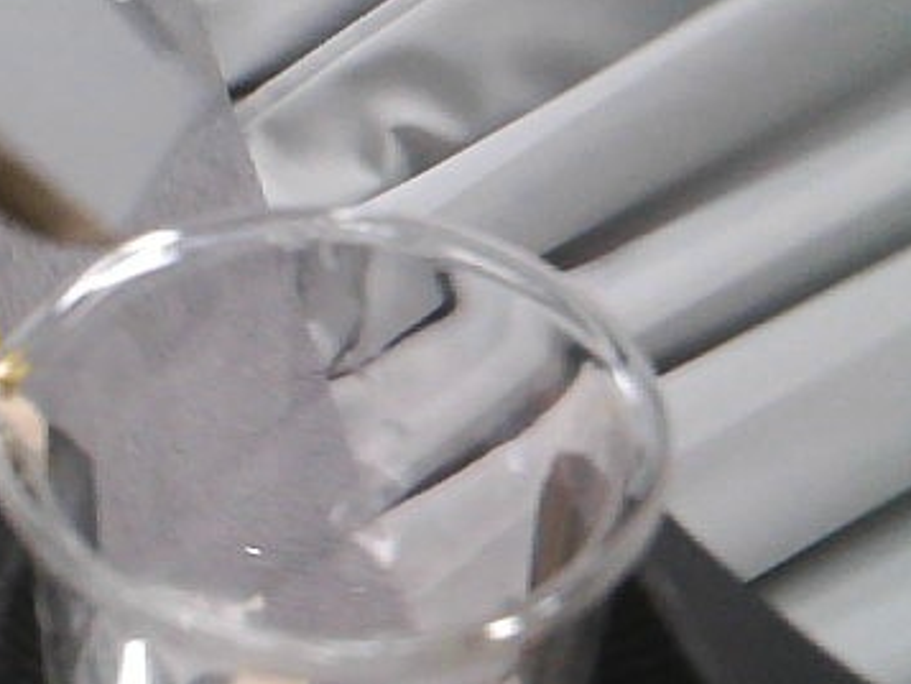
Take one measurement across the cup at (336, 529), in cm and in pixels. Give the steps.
Actual size ≈ 4.7 cm
Edge pixels: (16, 529), (651, 529)
Size in pixels = 651 - 16 = 635 px
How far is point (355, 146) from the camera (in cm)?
78.2
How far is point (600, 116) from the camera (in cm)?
65.6
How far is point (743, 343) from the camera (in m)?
0.598
